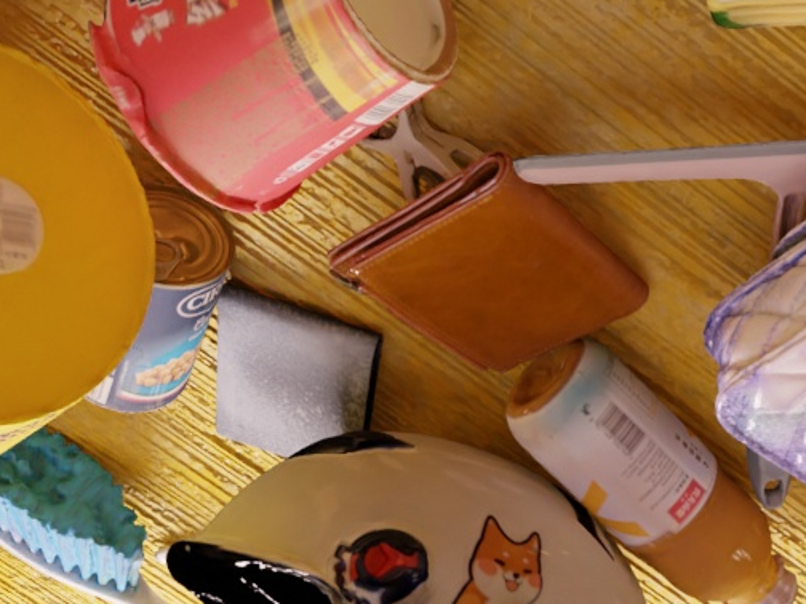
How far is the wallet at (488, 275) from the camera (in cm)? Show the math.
Opposite edges: (328, 259), (647, 296)
Real size ≈ 15.6 cm
Apparent size = √((647 - 328)² + (296 - 259)²) = 321 px
Focal length ≈ 1470 px
Distance = focal length × real size / apparent size = 1470 × 15.6 / 321 = 71.4 cm
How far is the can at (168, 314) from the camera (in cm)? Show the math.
Opposite edges: (197, 199), (135, 413)
Real size ≈ 12.2 cm
Apparent size = √((197 - 135)² + (413 - 199)²) = 223 px
Distance = focal length × real size / apparent size = 1470 × 12.2 / 223 = 80.4 cm
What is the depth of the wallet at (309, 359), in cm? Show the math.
Opposite edges: (284, 300), (284, 456)
Real size ≈ 9.1 cm
Apparent size = 456 - 300 = 156 px
Distance = focal length × real size / apparent size = 1470 × 9.1 / 156 = 85.8 cm
